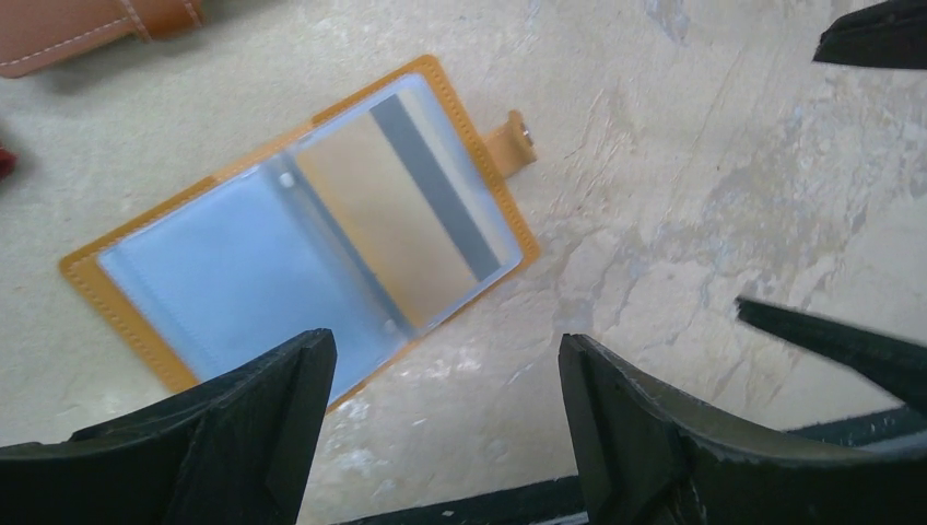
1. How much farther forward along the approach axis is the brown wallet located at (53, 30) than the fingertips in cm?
Roughly 6.5 cm.
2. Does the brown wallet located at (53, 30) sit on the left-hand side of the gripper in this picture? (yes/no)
Yes.
